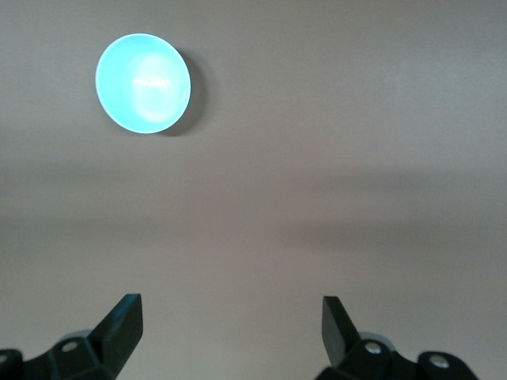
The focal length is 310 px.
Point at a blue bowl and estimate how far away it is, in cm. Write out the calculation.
Location: (141, 75)
Edges: (142, 34), (142, 133)
Apparent span = 133 − 34 = 99 px
Real span ≈ 12.1 cm
Distance from the camera = focal length × real span / apparent span = 310 × 12.1 / 99 = 37.9 cm
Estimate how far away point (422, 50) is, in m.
0.405
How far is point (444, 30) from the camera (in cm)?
39.9
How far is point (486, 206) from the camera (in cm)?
45.2
